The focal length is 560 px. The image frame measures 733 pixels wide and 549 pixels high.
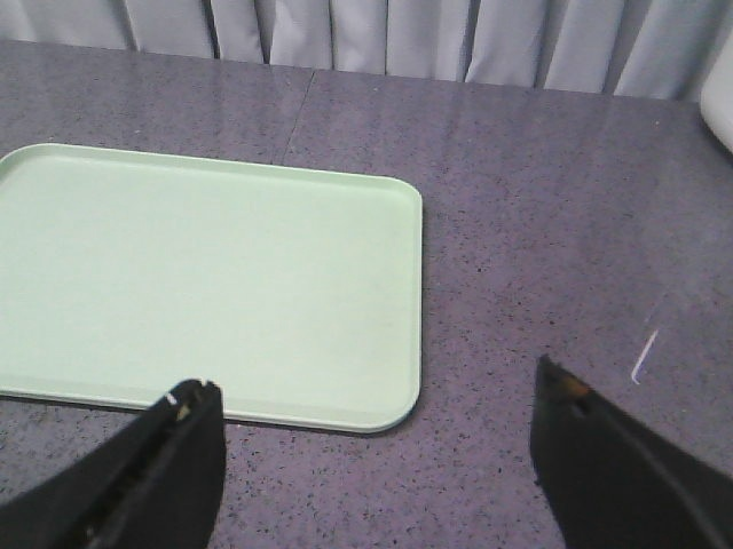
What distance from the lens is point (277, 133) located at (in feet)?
1.944

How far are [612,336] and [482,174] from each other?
21.4 centimetres

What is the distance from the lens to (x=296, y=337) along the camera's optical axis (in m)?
0.385

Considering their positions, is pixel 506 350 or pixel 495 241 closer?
pixel 506 350

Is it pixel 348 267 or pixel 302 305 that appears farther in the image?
pixel 348 267

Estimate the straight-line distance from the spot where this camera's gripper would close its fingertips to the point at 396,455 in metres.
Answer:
0.226

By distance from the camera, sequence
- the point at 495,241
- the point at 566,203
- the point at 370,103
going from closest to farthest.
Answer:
the point at 495,241
the point at 566,203
the point at 370,103

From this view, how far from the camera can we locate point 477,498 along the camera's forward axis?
1.021 feet

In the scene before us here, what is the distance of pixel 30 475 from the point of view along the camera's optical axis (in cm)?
30.8

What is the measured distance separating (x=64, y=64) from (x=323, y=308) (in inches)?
20.04

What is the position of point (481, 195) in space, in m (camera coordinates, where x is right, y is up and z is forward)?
(0.111, 0.062, 0.529)

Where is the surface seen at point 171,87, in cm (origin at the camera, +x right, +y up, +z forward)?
(-22.2, 20.1, 65.6)

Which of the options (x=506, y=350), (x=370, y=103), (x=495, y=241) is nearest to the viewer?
(x=506, y=350)

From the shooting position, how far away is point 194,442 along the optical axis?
3.89 inches

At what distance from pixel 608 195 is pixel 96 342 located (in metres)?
0.457

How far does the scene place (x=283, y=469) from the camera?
31.7 centimetres

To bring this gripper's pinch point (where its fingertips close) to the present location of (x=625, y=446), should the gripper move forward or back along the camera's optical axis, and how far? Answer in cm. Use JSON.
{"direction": "back", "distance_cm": 3.5}

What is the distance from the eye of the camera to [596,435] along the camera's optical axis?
0.087m

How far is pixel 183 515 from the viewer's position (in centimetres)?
9.5

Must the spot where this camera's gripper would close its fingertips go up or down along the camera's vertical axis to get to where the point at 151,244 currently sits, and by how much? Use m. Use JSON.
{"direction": "up", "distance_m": 0.045}

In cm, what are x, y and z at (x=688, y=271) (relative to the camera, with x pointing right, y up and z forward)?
(26.6, -0.8, 46.4)

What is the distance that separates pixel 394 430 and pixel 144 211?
11.17 inches

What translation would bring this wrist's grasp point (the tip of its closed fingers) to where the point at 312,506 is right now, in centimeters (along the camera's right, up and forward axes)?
(-3.0, -9.9, 18.6)

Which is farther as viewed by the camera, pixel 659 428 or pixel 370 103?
pixel 370 103

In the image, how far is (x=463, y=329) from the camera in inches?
15.83

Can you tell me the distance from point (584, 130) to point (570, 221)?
0.180 meters
